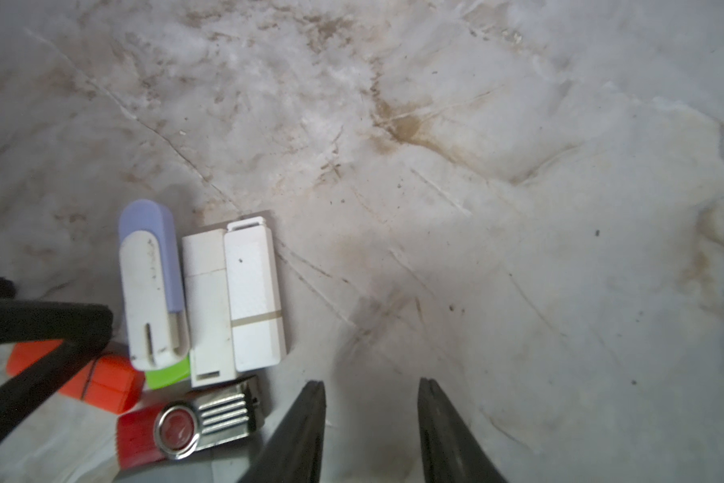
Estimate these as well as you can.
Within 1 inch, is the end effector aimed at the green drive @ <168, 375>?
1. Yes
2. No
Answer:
2. No
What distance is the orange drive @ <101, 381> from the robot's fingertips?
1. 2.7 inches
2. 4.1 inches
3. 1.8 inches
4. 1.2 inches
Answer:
2. 4.1 inches
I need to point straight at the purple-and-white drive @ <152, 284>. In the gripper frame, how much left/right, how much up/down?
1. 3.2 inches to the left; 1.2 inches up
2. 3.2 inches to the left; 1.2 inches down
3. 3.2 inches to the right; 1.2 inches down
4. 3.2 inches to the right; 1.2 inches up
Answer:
1. 3.2 inches to the left; 1.2 inches up
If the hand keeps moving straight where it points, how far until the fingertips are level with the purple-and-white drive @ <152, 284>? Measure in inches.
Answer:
0.8 inches
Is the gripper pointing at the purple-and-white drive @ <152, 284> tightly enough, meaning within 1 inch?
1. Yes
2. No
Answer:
2. No
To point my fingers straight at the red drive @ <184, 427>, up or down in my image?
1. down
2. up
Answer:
1. down
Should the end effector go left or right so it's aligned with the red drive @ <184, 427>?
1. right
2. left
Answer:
2. left
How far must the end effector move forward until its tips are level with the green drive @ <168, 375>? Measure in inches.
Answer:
0.3 inches
